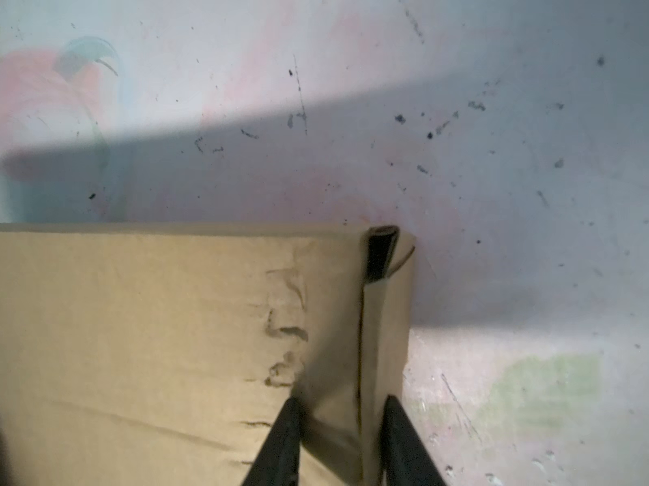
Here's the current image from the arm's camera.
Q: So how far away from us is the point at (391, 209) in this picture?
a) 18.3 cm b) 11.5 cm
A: b
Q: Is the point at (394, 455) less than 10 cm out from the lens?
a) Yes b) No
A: a
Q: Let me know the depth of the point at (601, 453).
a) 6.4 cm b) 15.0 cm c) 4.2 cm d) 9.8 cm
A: d
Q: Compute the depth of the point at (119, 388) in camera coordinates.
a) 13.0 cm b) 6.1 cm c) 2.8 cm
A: a
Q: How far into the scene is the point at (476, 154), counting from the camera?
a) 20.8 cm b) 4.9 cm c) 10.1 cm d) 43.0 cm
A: c
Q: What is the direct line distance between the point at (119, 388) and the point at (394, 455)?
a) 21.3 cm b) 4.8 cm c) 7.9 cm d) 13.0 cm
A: d
